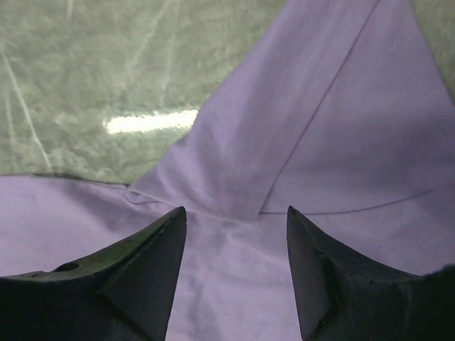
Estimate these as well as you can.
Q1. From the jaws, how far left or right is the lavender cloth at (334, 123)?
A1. 59 mm to the right.

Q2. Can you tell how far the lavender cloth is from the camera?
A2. Approximately 179 mm.

